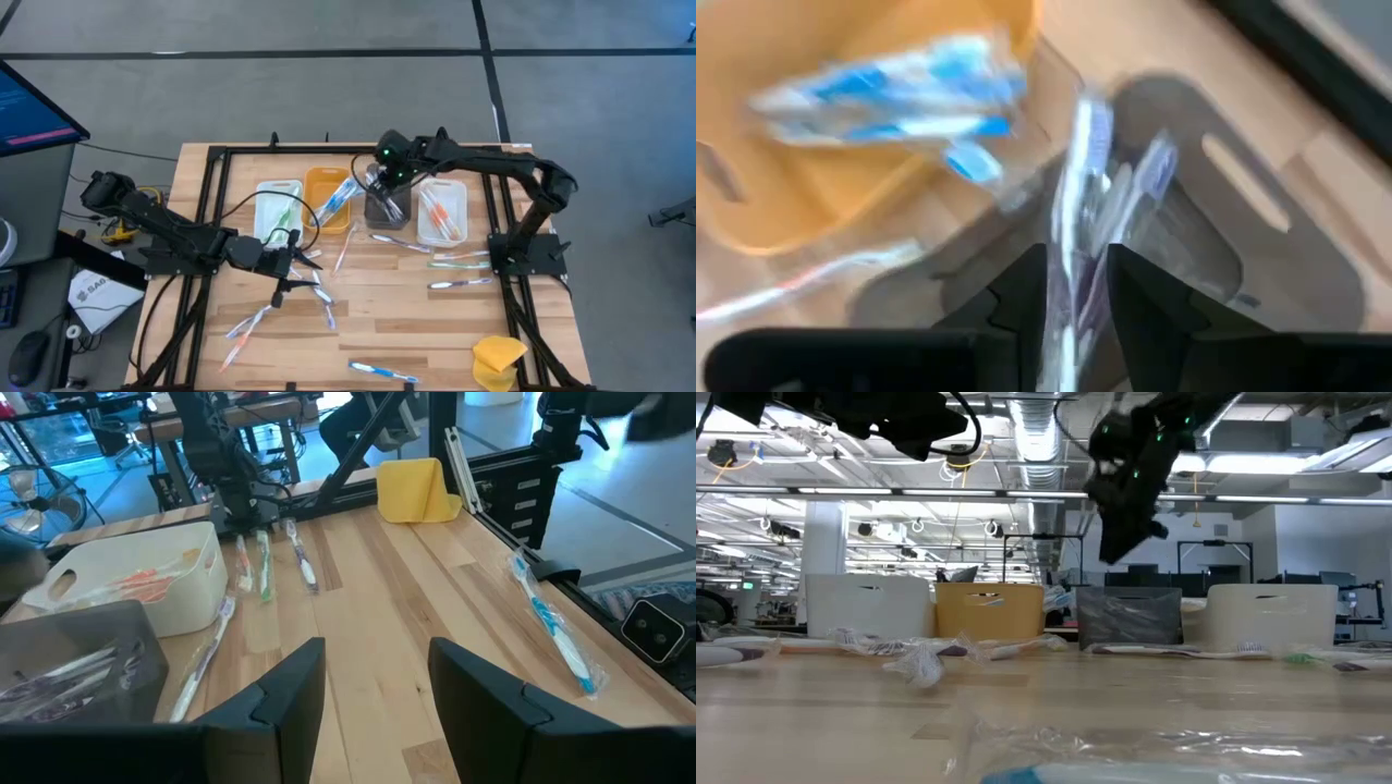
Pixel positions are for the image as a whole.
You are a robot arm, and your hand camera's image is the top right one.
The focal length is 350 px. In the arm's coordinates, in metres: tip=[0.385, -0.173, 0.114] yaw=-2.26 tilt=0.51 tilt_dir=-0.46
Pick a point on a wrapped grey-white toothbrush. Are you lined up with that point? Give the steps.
Wrapped grey-white toothbrush: at (1076, 187)
Going straight down, the gripper lands at: (1082, 253)
Offset right in the image ≈ -0.002 m
Offset up in the image ≈ 0.031 m
Image right, in the arm's axes = (cos(yaw), sin(yaw)) = (cos(-2.26), sin(-2.26)) = (-0.636, -0.772)
Image up, in the arm's axes = (-sin(yaw), cos(yaw)) = (0.772, -0.636)
Move = offset right * image right + offset up * image up = -0.002 * (-0.636, -0.772) + 0.031 * (0.772, -0.636) = (0.025, -0.018) m
New position = tip + move = (0.385, -0.173) + (0.025, -0.018) = (0.410, -0.191) m
Distance to move = sqrt(0.025^2 + (-0.018)^2) = 0.031 m
Lined up (within 0.02 m)? 0.031 >= 0.02, so no
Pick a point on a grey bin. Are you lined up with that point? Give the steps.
Grey bin: at (1263, 218)
Going straight down, the gripper lands at: (1082, 253)
Offset right in the image ≈ 0.111 m
Offset up in the image ≈ 0.021 m
Image right, in the arm's axes = (cos(yaw), sin(yaw)) = (cos(-2.26), sin(-2.26)) = (-0.636, -0.772)
Image up, in the arm's axes = (-sin(yaw), cos(yaw)) = (0.772, -0.636)
Move = offset right * image right + offset up * image up = 0.111 * (-0.636, -0.772) + 0.021 * (0.772, -0.636) = (-0.054, -0.099) m
New position = tip + move = (0.385, -0.173) + (-0.054, -0.099) = (0.331, -0.272) m
Distance to move = sqrt((-0.054)^2 + (-0.099)^2) = 0.113 m
Lined up (within 0.02 m)? 0.113 >= 0.02, so no
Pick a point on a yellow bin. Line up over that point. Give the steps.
Yellow bin: at (815, 187)
Going straight down, the gripper lands at: (1082, 253)
Offset right in the image ≈ -0.189 m
Offset up in the image ≈ 0.044 m
Image right, in the arm's axes = (cos(yaw), sin(yaw)) = (cos(-2.26), sin(-2.26)) = (-0.636, -0.772)
Image up, in the arm's axes = (-sin(yaw), cos(yaw)) = (0.772, -0.636)
Move = offset right * image right + offset up * image up = -0.189 * (-0.636, -0.772) + 0.044 * (0.772, -0.636) = (0.154, 0.118) m
New position = tip + move = (0.385, -0.173) + (0.154, 0.118) = (0.539, -0.055) m
Distance to move = sqrt(0.154^2 + 0.118^2) = 0.194 m
Lined up already (within 0.02 m)? 0.194 >= 0.02, so no
